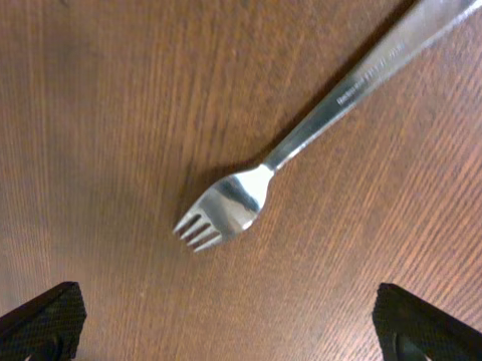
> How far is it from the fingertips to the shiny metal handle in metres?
0.126 meters
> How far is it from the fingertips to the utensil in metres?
0.073 meters
